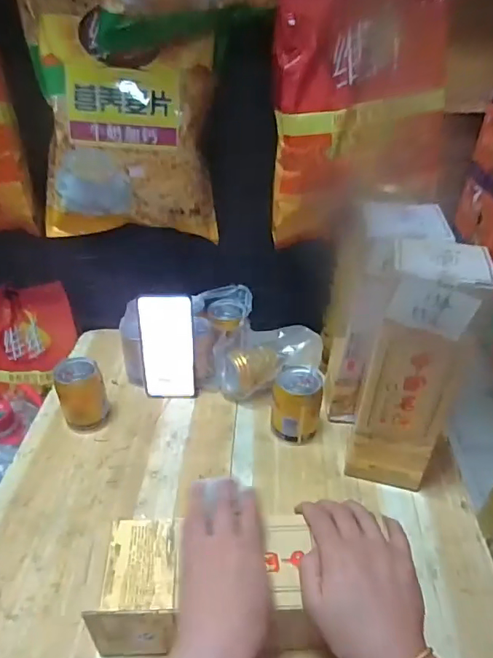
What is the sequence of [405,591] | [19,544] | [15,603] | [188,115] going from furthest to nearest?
[188,115] > [19,544] > [15,603] > [405,591]

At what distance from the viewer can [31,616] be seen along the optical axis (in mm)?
448

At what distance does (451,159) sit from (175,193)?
63.57 inches

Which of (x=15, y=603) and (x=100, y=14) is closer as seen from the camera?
(x=15, y=603)

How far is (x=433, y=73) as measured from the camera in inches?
27.14

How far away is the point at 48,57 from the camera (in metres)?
0.670

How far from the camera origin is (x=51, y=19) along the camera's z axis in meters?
0.654

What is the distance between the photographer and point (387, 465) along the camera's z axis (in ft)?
1.896

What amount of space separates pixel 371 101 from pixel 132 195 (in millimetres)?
350

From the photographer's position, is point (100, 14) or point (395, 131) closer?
point (100, 14)

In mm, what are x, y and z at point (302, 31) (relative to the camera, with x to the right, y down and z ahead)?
(65, -357, 645)

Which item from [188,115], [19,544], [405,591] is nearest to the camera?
[405,591]

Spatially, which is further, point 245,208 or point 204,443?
point 245,208

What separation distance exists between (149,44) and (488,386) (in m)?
1.232

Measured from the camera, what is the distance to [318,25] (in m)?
0.649

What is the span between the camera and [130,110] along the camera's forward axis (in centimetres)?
69.2

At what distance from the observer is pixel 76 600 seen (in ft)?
1.499

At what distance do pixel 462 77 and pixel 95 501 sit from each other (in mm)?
2222

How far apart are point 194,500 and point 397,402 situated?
0.248m

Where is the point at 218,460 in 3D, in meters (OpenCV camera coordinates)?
(-0.039, 0.177, 0.624)

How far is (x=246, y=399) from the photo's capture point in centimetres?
71.4

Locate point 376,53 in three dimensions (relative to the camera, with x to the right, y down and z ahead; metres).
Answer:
(0.160, -0.340, 0.668)

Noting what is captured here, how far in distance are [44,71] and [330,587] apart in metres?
0.718
